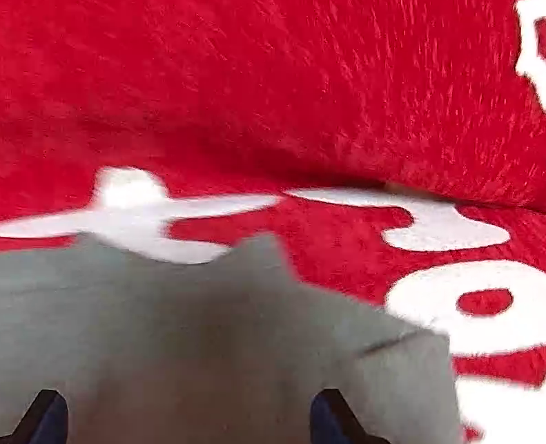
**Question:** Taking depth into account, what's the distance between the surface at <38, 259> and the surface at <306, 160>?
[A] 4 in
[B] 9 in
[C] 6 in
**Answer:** C

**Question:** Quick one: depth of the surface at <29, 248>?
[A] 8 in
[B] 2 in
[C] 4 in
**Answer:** A

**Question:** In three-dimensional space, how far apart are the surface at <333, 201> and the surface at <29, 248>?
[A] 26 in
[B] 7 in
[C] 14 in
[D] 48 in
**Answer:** B

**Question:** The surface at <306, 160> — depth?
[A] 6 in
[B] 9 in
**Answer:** B

